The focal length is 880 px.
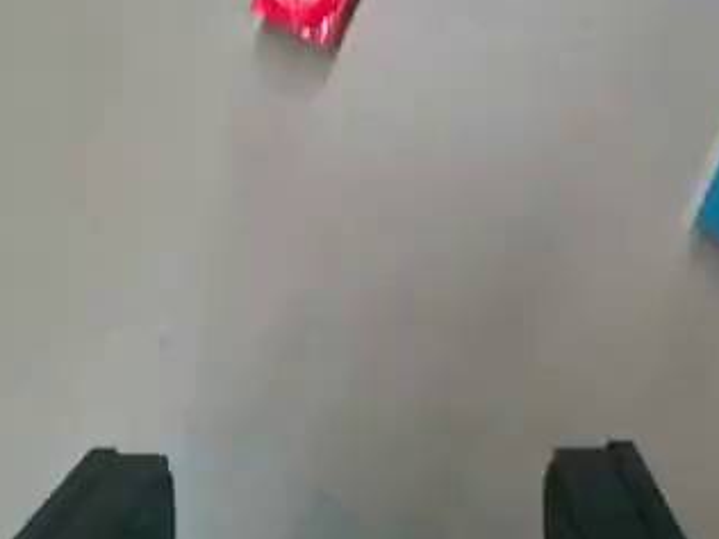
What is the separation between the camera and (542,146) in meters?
0.35

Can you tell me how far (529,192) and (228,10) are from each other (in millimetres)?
140

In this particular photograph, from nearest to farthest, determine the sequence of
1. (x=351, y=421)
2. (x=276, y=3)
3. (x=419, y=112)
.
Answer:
(x=276, y=3) < (x=419, y=112) < (x=351, y=421)

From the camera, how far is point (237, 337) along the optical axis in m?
0.37

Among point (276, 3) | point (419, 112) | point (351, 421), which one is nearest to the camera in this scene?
point (276, 3)

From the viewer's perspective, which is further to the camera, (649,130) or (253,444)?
(253,444)

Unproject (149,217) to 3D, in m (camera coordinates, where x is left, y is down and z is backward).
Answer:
(0.085, -0.022, -0.363)

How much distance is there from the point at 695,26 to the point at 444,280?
144mm

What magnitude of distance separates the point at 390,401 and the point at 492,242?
79 millimetres

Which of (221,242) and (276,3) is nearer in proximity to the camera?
(276,3)

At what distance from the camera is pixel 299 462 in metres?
0.38

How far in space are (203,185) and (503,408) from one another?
0.506ft

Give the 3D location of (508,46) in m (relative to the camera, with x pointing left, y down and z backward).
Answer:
(-0.059, -0.089, -0.341)

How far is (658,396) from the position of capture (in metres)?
0.37

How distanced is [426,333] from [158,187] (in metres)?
0.12

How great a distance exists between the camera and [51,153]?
359 mm

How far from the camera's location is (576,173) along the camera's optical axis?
0.35 metres

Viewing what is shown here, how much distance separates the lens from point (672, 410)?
369 millimetres

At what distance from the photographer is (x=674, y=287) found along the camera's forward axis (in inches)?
14.09

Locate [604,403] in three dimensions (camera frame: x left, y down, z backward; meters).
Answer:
(-0.103, 0.056, -0.370)

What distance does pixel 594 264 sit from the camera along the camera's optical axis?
1.173 feet

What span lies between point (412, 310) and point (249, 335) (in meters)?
0.07
